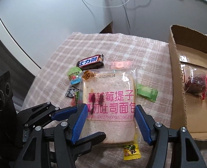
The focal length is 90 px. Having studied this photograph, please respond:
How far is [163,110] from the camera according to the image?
134 mm

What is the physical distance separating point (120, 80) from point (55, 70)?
0.771 feet

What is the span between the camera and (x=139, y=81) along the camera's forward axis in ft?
0.571

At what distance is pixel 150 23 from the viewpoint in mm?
466

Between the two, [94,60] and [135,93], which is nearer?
[135,93]

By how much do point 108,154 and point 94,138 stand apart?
66 millimetres

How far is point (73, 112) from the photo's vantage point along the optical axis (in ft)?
0.450

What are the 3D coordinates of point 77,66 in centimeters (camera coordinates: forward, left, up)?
(22.9, 6.6, 4.4)

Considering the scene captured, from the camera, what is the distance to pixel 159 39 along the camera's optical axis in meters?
0.526

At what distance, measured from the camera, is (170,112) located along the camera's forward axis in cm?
12.7

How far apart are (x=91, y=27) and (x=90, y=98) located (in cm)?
50.2

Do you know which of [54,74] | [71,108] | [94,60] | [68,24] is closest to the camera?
[71,108]

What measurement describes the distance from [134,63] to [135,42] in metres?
0.082

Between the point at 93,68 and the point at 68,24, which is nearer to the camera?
the point at 93,68

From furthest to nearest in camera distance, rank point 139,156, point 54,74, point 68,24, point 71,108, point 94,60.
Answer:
1. point 68,24
2. point 54,74
3. point 94,60
4. point 71,108
5. point 139,156

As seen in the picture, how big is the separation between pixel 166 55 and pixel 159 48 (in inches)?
1.16

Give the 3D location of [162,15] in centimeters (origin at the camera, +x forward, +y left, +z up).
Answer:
(37.0, -35.1, 42.1)

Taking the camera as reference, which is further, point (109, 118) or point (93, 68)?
point (93, 68)

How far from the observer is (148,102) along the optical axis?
0.491ft

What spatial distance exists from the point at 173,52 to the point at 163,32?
0.501m

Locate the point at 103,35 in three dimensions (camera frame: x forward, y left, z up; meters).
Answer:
(0.288, 0.004, 0.164)

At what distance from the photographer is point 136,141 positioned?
0.353 ft

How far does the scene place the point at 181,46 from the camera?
17.8cm
